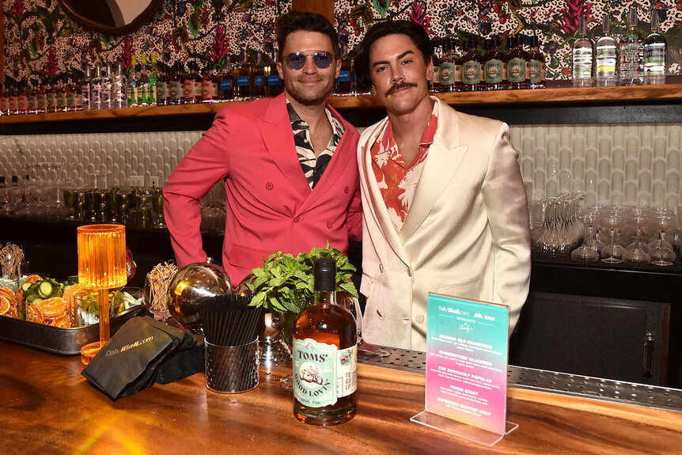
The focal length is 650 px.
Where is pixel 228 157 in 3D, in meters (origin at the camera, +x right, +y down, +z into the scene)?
(-0.44, -0.27, 2.52)

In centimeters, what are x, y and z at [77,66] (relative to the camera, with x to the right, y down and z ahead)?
(-204, -124, 502)

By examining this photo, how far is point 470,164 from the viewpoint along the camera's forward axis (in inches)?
80.0

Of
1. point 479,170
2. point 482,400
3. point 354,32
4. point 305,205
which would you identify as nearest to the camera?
point 482,400

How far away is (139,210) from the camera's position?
167 inches

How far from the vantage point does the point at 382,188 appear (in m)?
2.27

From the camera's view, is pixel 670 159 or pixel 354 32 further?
pixel 354 32

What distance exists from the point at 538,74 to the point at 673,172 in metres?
0.82

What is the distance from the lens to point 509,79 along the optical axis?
3062mm

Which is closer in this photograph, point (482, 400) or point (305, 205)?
point (482, 400)

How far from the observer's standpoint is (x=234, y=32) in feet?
13.8

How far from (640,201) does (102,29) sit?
12.7ft

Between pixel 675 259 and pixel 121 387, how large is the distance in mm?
2428

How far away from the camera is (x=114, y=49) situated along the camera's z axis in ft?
15.8

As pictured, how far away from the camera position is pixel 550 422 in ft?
3.63

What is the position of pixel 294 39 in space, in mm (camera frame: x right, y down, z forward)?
(-179, -726, 2506)

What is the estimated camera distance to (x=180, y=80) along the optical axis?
13.4 feet

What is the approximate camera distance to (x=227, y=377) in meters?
1.23

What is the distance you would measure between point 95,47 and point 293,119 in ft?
9.99

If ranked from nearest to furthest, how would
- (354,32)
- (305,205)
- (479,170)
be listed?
(479,170) → (305,205) → (354,32)

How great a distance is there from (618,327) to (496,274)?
1004mm

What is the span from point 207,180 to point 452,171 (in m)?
1.02

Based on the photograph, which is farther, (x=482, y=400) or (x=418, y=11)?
(x=418, y=11)
